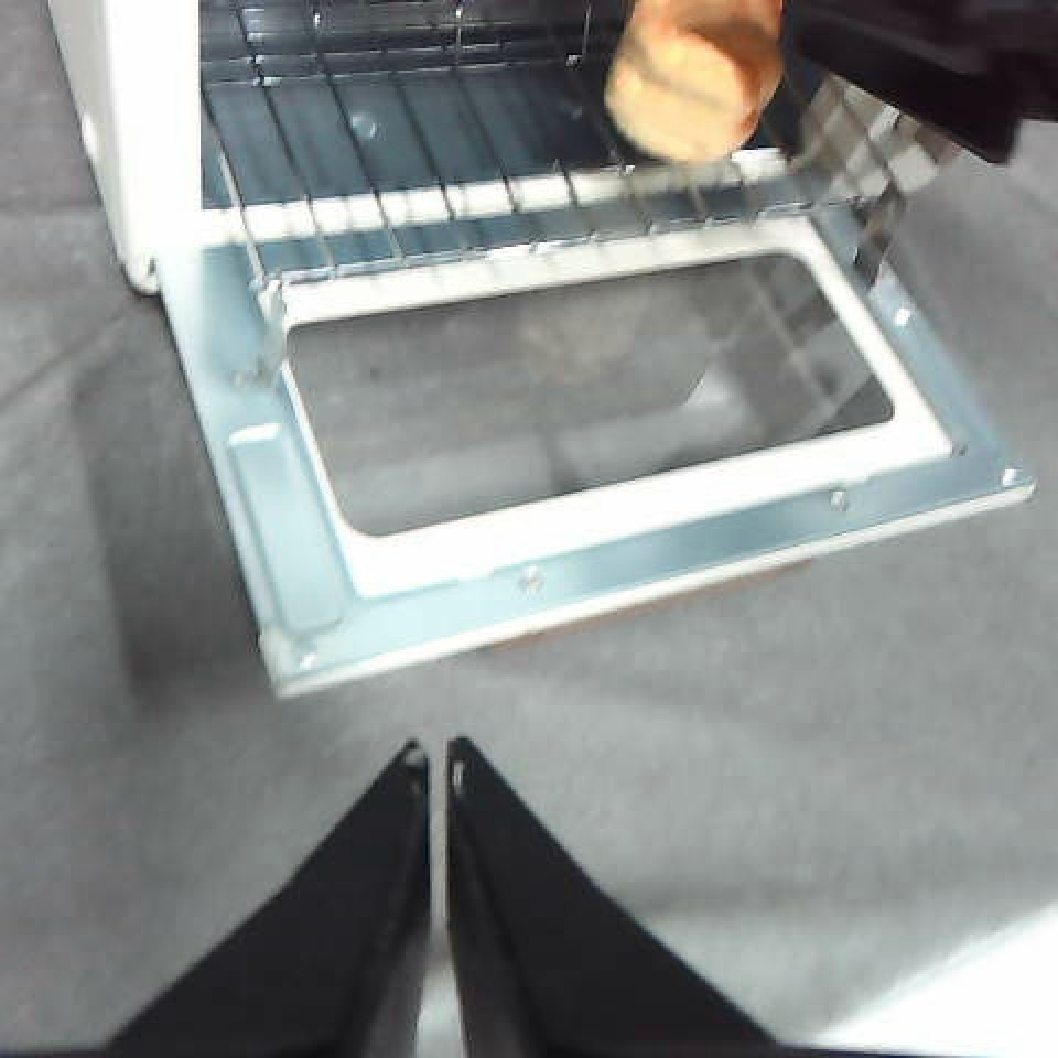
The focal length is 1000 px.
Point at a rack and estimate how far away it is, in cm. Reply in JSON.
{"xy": [347, 111], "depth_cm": 36.8}
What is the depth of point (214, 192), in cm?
34.3
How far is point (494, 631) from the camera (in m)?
0.302
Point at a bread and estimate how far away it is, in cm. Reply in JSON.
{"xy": [695, 76], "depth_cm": 34.6}
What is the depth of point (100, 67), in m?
0.298
